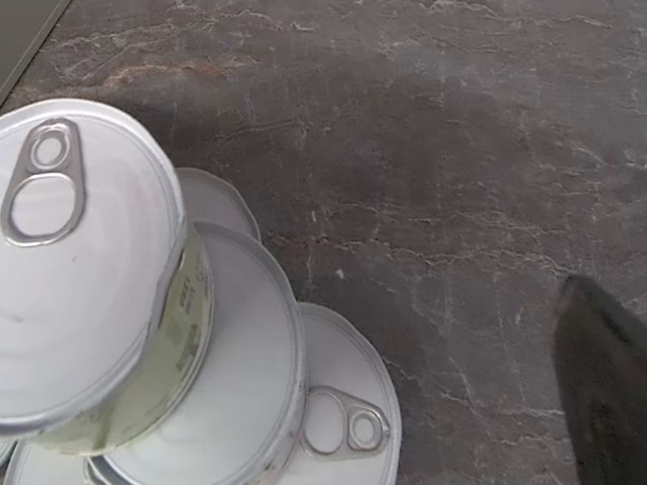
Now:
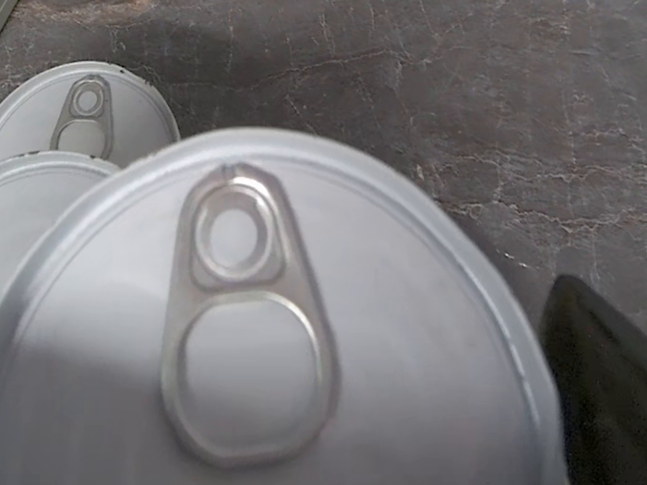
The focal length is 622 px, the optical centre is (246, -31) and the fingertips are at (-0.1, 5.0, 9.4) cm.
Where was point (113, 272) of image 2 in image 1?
out of view
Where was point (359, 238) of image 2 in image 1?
[113, 153]
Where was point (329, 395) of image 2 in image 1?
[78, 217]
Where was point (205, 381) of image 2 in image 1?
[22, 211]
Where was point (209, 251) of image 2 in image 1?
[36, 156]
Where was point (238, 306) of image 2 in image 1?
[44, 180]
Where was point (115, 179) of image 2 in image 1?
out of view
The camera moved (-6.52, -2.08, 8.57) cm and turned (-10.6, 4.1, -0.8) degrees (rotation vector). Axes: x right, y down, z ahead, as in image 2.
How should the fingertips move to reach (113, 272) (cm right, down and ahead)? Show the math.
In image 1: out of view, so can't triangulate
Depth: about 8.4 cm
Right of the camera: about -1.8 cm
Down from the camera: about 3.8 cm
Offset = (right, down, depth) - fingertips = (-1.8, 3.8, 8.4) - (-0.1, 5.0, 9.4) = (-1.7, -1.2, -1.0) cm
Between the fingers? maybe
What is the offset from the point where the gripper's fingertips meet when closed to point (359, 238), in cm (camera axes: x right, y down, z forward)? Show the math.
In image 1: (113, 153)
Lens distortion: small
Corrected for the turn = (113, 153) rotated by (10.6, -4.1, 0.8) degrees = (70, 33)
Parallax in x = 70 - 359 = -289 px
Pixels from centre = 70 - 246 = -176 px
Depth = (focal length * move right - pixels from centre * move ahead) / parallax = (622 * (-6.52) - (-176) * 8.57) / (-289) = (-4055.44 - (-1508.32)) / (-289) = -2547.12 / (-289) = 8.8 cm
Right of the camera: about 1.6 cm
Down from the camera: about 3.6 cm
Offset = (right, down, depth) - fingertips = (1.6, 3.6, 8.8) - (-0.1, 5.0, 9.4) = (1.7, -1.4, -0.6) cm
Between the fingers? maybe
